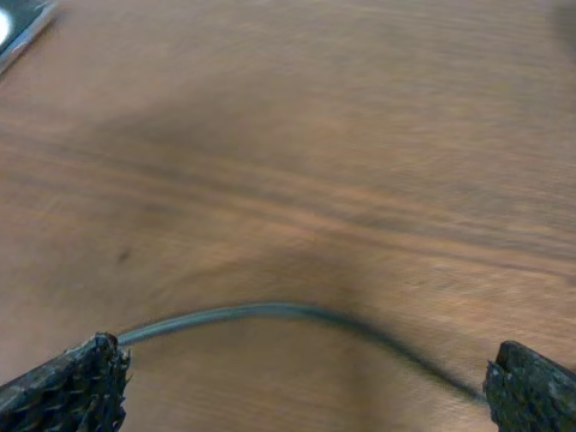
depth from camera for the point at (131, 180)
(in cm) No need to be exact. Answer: 21
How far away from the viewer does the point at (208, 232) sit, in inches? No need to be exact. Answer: 7
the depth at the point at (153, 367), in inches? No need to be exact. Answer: 6
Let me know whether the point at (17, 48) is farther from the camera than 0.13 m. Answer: yes
